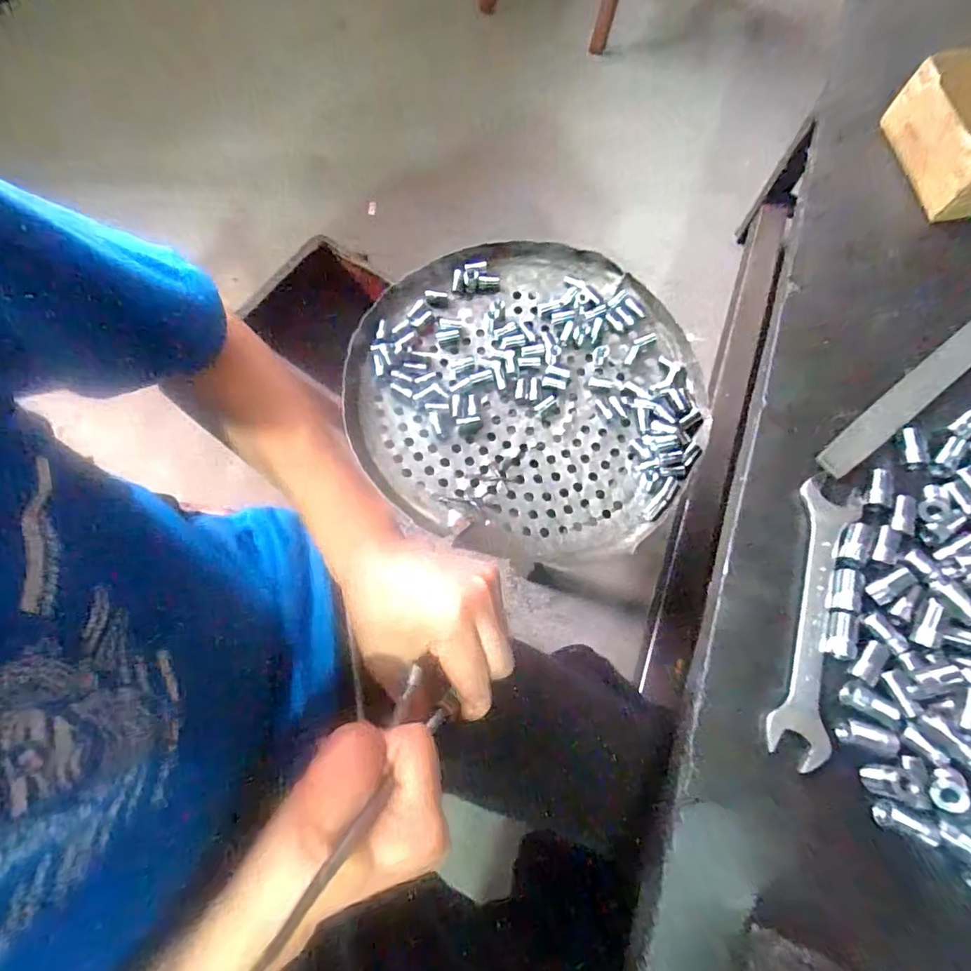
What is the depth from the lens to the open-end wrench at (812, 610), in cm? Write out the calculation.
Edge pixels: (829, 500), (797, 770)
Physical size across the line of sight ≈ 16.6 cm
Size in pixels = √((829 − 797)² + (770 − 500)²) = 272 px
Focal length ≈ 540 px
Depth = focal length × physical size ÷ size in pixels = 540 × 16.6 ÷ 272 = 33.0 cm
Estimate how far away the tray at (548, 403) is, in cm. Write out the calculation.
Edge pixels: (343, 405), (708, 405)
Physical size across the line of sight ≈ 40.2 cm
Size in pixels = 708 − 343 = 365 px
Depth = focal length × physical size ÷ size in pixels = 540 × 40.2 ÷ 365 = 59.5 cm
